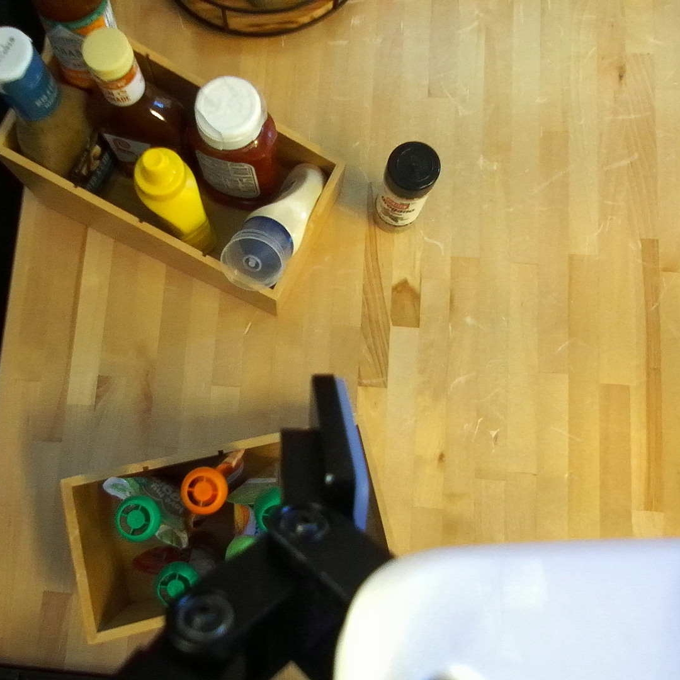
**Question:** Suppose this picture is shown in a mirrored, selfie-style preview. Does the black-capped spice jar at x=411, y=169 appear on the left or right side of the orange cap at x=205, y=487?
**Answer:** Left.

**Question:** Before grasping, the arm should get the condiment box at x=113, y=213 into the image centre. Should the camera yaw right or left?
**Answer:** Left.

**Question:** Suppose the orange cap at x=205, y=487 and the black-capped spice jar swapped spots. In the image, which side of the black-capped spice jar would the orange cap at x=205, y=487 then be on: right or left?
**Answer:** Right.

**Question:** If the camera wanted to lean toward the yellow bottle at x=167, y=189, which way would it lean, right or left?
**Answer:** Left.

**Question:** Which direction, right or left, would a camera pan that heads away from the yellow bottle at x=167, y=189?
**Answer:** Right.

